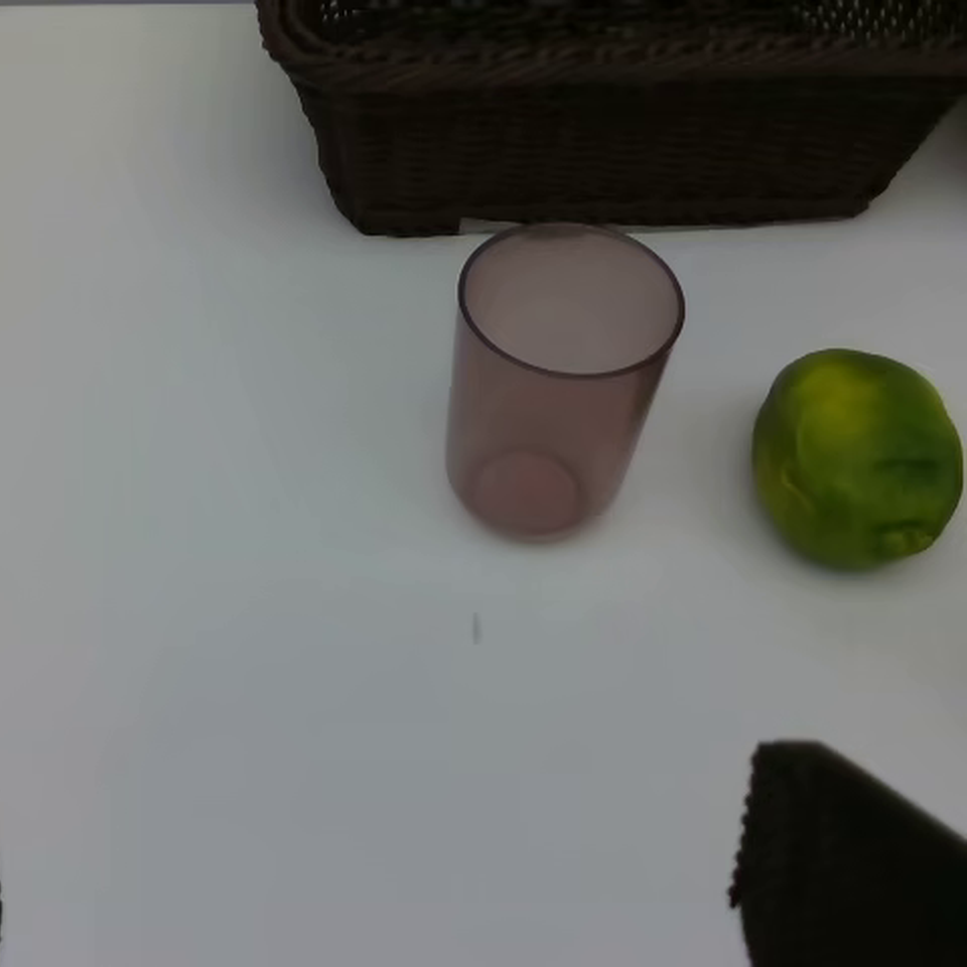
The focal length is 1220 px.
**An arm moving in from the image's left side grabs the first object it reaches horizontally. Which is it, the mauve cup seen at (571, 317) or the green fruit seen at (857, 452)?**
the mauve cup

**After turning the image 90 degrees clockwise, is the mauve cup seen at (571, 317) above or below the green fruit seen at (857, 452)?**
above

